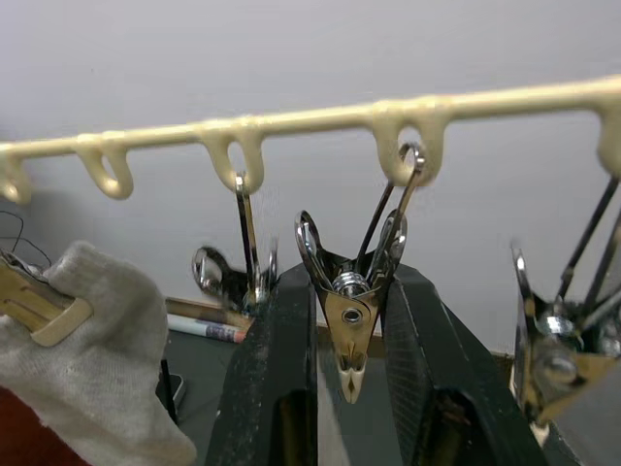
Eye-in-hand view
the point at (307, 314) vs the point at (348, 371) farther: The point at (348, 371).
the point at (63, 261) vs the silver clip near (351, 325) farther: The point at (63, 261).
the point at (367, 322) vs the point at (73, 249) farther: The point at (73, 249).
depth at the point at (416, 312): 7.4 cm.
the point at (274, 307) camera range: 7.7 cm.
